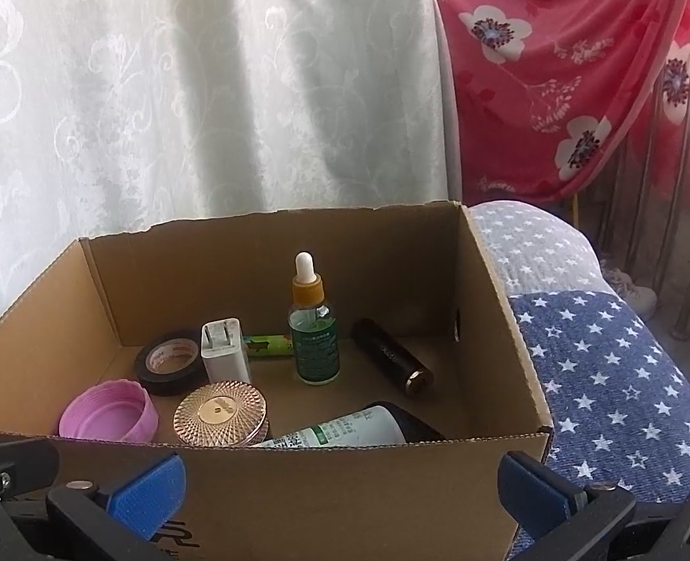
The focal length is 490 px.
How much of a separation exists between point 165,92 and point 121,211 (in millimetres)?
294

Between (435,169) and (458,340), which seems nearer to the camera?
(458,340)

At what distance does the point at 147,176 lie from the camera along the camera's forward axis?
0.698 m

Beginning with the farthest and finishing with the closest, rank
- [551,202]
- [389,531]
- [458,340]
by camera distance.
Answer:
[551,202] > [458,340] > [389,531]

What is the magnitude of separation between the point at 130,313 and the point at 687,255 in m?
1.263

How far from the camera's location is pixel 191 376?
14.00 inches

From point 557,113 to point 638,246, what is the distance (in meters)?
0.449

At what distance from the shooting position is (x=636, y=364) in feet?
1.080

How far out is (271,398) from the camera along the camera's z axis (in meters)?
0.342

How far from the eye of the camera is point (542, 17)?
3.890 feet

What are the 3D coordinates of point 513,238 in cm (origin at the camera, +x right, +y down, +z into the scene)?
(19.0, -5.1, 53.0)

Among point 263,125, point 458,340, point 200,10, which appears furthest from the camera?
point 263,125

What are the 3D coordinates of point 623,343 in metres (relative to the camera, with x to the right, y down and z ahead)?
(0.229, 0.046, 0.353)

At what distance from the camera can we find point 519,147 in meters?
1.309

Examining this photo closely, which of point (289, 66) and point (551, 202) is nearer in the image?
point (289, 66)

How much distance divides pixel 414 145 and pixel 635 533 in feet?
3.812

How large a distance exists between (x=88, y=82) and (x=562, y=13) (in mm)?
1205

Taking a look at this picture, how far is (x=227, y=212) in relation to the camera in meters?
1.031

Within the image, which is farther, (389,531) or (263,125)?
(263,125)

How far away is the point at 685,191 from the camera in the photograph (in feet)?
3.378

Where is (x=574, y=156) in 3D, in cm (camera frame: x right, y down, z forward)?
(61.5, -34.8, 119.5)

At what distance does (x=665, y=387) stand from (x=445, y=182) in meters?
1.005

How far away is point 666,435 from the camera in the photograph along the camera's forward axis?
0.264 meters
